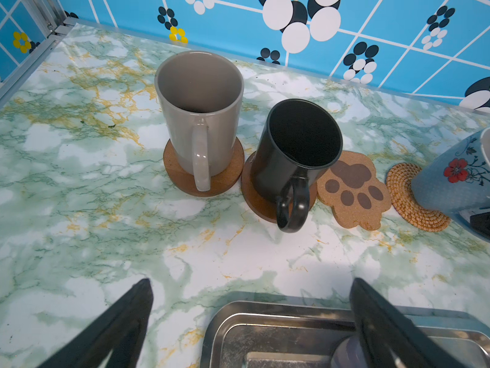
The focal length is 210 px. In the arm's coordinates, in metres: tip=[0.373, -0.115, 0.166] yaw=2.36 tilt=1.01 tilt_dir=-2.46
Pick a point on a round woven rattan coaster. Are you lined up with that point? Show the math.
Round woven rattan coaster: pixel (404, 194)
Going straight down, the gripper lands at: (223, 296)
Error right in the picture ≈ 0.273 m
Error up in the picture ≈ 0.128 m
Picture right, in the arm's axes = (cos(yaw), sin(yaw)) = (cos(2.36), sin(2.36)) = (-0.710, 0.704)
Picture up, in the arm's axes = (-sin(yaw), cos(yaw)) = (-0.704, -0.710)
Move = error right × picture right + error up × picture up = 0.273 × (-0.710, 0.704) + 0.128 × (-0.704, -0.710) = (-0.284, 0.101) m
New position = tip + move = (0.373, -0.115) + (-0.284, 0.101) = (0.089, -0.014) m
Distance to move = √((-0.284)² + 0.101²) = 0.301 m
Lined up (within 0.02 m)? 0.301 ≥ 0.02, so no
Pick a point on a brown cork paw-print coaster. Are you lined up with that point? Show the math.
Brown cork paw-print coaster: pixel (352, 191)
Going straight down, the gripper lands at: (223, 296)
Error right in the picture ≈ 0.182 m
Error up in the picture ≈ 0.127 m
Picture right, in the arm's axes = (cos(yaw), sin(yaw)) = (cos(2.36), sin(2.36)) = (-0.710, 0.704)
Picture up, in the arm's axes = (-sin(yaw), cos(yaw)) = (-0.704, -0.710)
Move = error right × picture right + error up × picture up = 0.182 × (-0.710, 0.704) + 0.127 × (-0.704, -0.710) = (-0.219, 0.038) m
New position = tip + move = (0.373, -0.115) + (-0.219, 0.038) = (0.154, -0.077) m
Distance to move = √((-0.219)² + 0.038²) = 0.222 m
Lined up (within 0.02 m)? 0.222 ≥ 0.02, so no
